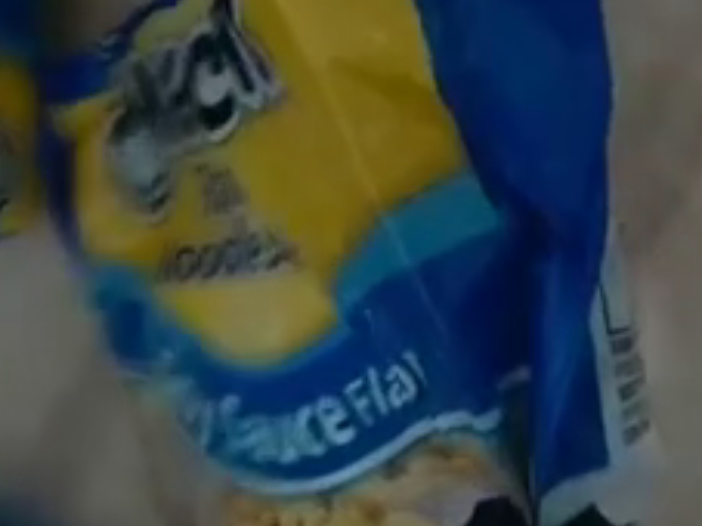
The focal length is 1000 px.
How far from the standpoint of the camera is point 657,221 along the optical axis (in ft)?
0.593

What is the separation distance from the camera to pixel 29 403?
21.9cm

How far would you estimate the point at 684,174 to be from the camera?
17.8 centimetres

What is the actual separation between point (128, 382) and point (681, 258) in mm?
114

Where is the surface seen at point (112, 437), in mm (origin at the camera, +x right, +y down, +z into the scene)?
(-50, 37, 216)

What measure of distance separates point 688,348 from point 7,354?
13.9 cm

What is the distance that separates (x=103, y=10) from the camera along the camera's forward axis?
0.642ft

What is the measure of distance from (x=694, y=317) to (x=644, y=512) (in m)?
0.041

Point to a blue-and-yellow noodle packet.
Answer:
[341, 280]

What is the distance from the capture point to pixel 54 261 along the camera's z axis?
21.0 centimetres

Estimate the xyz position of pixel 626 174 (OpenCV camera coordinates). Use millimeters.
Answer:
(50, -16, 181)

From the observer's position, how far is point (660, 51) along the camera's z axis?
0.574 feet

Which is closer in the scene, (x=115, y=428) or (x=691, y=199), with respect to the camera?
(x=691, y=199)

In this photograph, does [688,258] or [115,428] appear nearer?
[688,258]

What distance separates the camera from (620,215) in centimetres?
18.2

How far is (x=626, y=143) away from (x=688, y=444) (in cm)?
5.9

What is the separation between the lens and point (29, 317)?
0.702 ft
